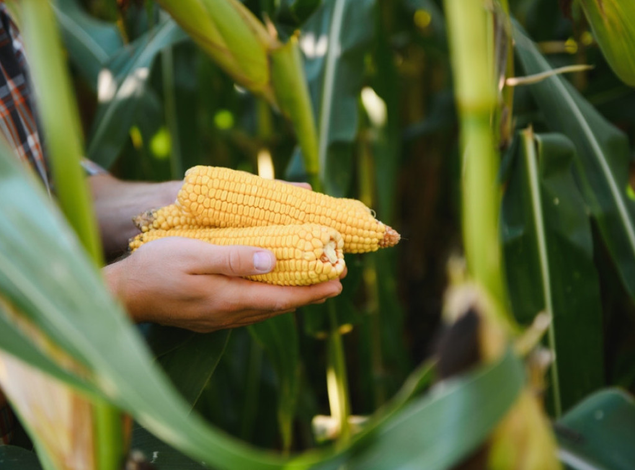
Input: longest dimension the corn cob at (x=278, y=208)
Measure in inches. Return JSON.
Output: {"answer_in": 7}
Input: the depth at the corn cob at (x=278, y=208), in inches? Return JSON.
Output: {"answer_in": 26}
